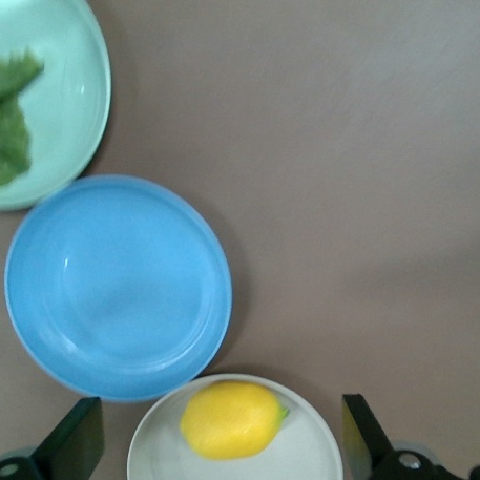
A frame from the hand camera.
The range from the camera to the mint plate is 35.4 centimeters.
The range from the camera to the lemon is 33.6 centimeters.
The width across the lemon works out to 8.9 centimeters.
Measured in 3D, the distance from the mint plate at pixel (68, 95) to the lemon at pixel (231, 419) is 31.2 centimeters.
